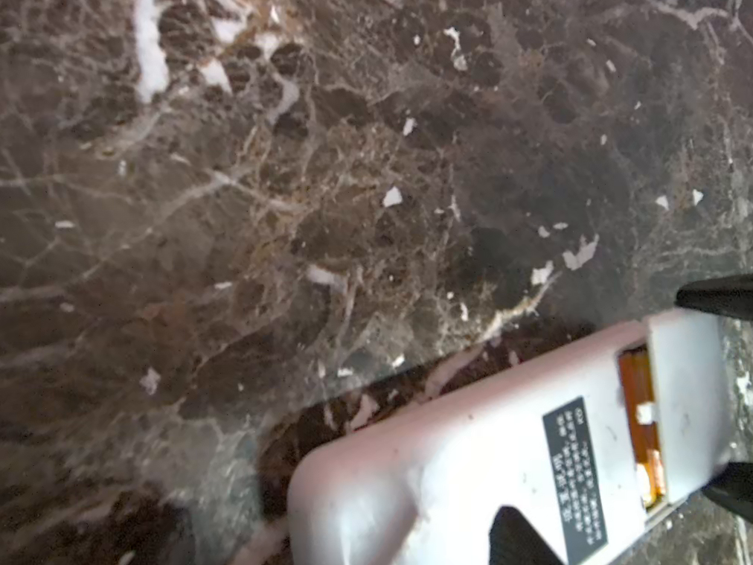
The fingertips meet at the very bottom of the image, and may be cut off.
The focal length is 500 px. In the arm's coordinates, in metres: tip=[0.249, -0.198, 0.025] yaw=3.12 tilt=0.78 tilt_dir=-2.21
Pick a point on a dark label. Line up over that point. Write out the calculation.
Dark label: pixel (568, 432)
Spot straight below the gripper: (324, 533)
Gap right in the picture: about 0.071 m
Gap up in the picture: about 0.011 m
Picture right, in the arm's axes = (cos(yaw), sin(yaw)) = (cos(3.12), sin(3.12)) = (-1.000, 0.022)
Picture up, in the arm's axes = (-sin(yaw), cos(yaw)) = (-0.022, -1.000)
Move = gap right * picture right + gap up * picture up = 0.071 * (-1.000, 0.022) + 0.011 * (-0.022, -1.000) = (-0.071, -0.009) m
New position = tip + move = (0.249, -0.198) + (-0.071, -0.009) = (0.178, -0.207) m
Length of the move = sqrt((-0.071)^2 + (-0.009)^2) = 0.072 m
Already lined up (within 0.02 m)? 0.072 >= 0.02, so no
